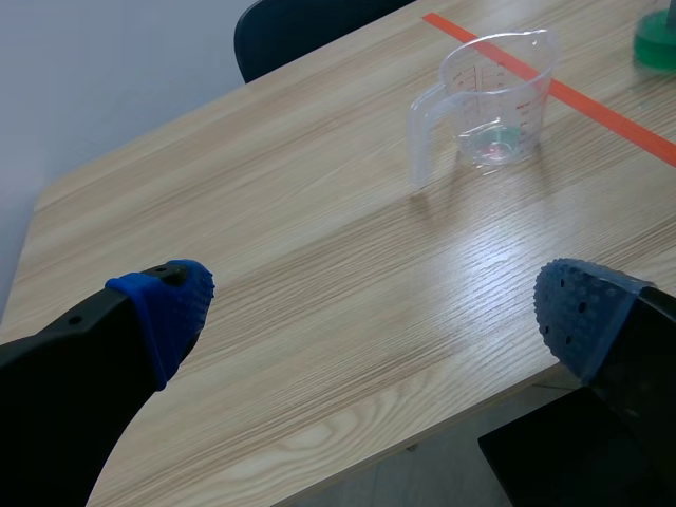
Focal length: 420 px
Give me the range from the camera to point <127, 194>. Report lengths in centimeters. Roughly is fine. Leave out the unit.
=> 56
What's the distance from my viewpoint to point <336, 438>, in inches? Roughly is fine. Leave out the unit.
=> 11
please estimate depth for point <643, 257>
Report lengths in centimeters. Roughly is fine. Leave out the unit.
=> 29
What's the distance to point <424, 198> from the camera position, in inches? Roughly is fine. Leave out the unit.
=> 15
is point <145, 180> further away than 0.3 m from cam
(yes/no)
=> yes
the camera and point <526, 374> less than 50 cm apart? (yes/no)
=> yes
